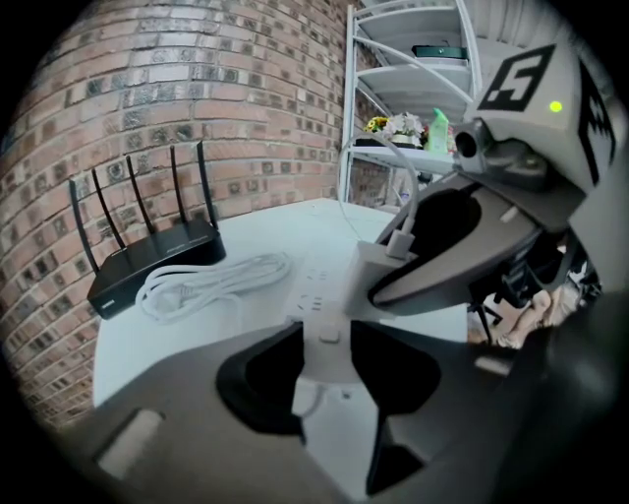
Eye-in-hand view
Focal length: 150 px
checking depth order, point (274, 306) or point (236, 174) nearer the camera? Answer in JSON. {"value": "point (274, 306)"}
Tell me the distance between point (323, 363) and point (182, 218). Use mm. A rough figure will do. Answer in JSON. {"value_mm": 409}
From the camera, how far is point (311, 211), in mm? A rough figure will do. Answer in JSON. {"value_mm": 505}
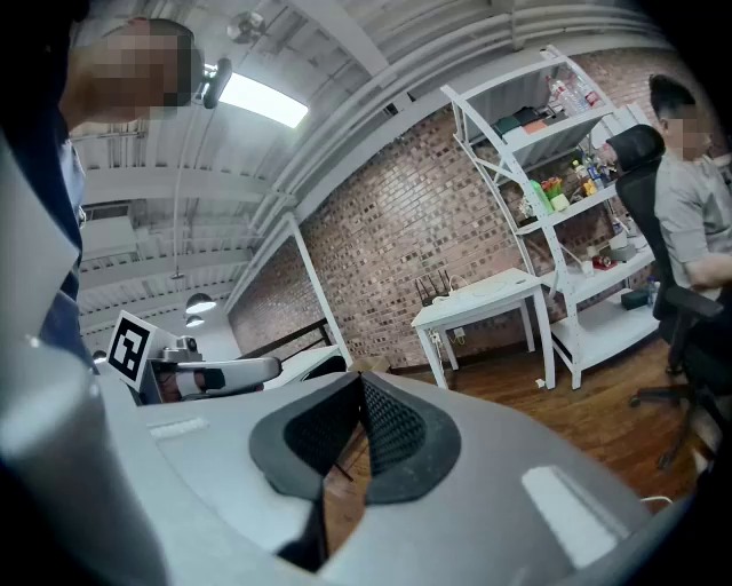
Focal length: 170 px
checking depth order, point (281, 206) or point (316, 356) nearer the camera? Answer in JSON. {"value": "point (316, 356)"}
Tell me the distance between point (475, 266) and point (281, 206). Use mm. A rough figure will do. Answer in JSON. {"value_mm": 2312}
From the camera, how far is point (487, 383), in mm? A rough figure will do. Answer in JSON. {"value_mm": 1057}
